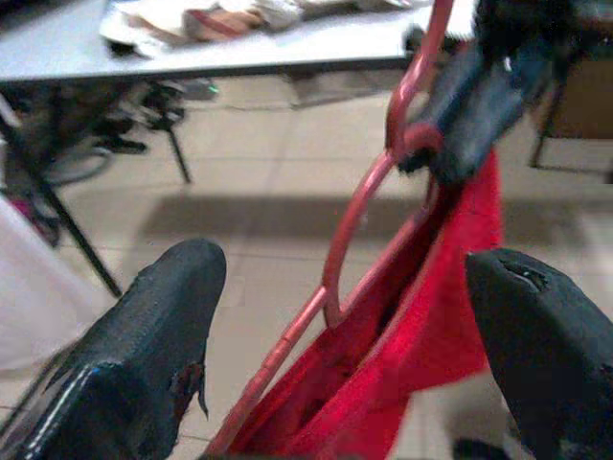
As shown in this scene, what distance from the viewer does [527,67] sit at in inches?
6.16

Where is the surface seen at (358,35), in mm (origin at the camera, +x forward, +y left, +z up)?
(603, -79, 307)

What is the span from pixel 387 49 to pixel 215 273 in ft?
1.80

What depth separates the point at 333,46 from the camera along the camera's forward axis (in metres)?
0.58

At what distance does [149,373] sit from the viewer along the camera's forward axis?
6.1cm

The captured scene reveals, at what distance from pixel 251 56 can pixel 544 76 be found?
523 millimetres

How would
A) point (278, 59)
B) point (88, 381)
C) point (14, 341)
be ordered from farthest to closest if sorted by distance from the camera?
point (14, 341), point (278, 59), point (88, 381)

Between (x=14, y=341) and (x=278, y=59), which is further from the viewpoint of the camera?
(x=14, y=341)

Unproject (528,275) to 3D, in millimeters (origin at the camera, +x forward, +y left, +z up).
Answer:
(78, -45, -9)

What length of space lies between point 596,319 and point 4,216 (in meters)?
0.90

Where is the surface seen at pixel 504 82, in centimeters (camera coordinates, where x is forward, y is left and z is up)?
(15.6, -8.0, 6.1)

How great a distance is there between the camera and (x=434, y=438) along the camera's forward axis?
84.1 centimetres

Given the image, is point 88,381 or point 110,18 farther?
point 110,18

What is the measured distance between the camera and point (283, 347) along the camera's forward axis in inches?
5.64

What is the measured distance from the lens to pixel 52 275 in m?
0.81

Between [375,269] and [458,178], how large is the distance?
0.252 feet

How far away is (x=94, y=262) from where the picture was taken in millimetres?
1049

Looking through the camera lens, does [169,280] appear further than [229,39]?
No

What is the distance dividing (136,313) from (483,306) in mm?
75

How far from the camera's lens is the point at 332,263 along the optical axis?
0.14 m

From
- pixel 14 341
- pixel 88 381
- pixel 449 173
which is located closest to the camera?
pixel 88 381

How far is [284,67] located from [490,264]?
0.56m

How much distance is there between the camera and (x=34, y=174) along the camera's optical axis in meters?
0.86
